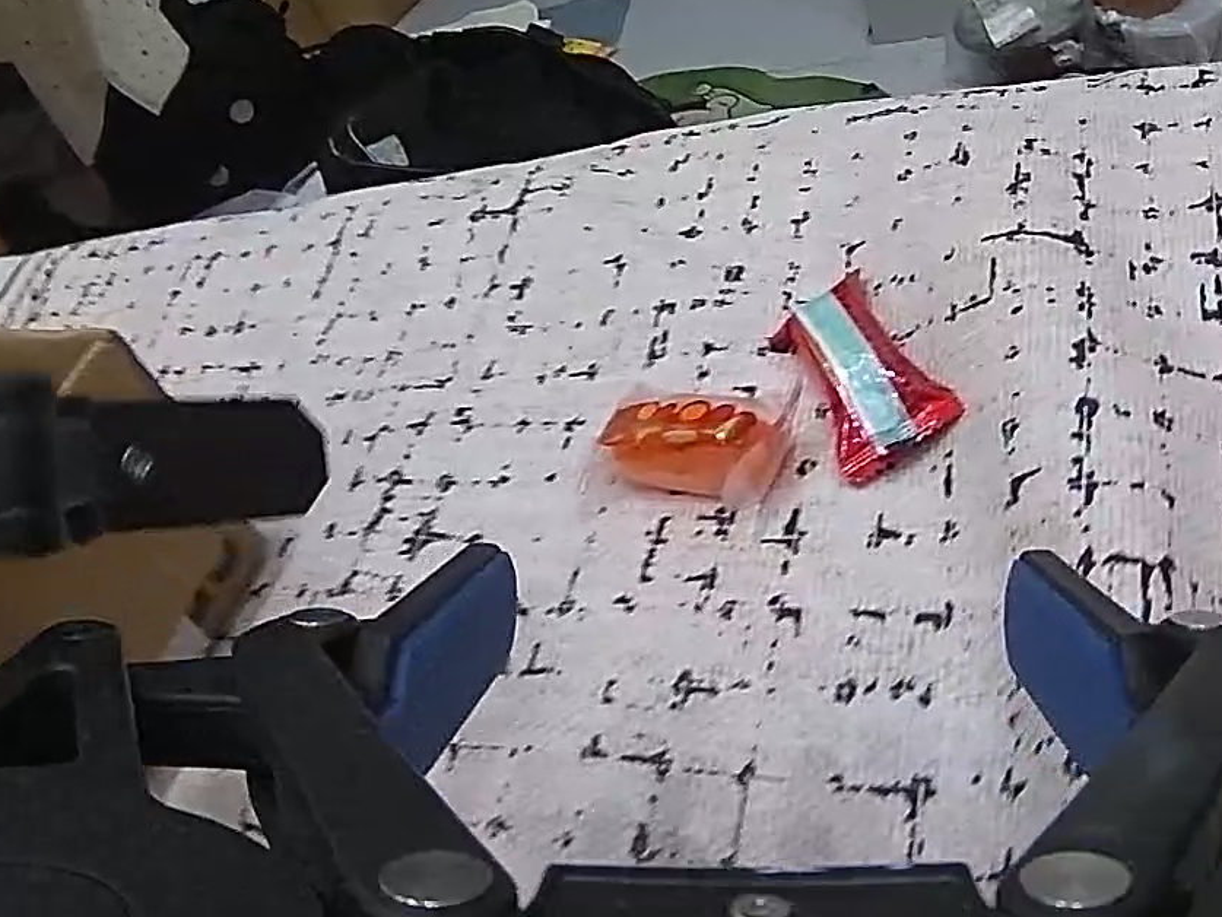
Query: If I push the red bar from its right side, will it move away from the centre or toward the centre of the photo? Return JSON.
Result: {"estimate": "toward the centre"}
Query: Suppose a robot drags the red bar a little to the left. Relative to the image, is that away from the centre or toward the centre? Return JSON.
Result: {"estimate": "toward the centre"}
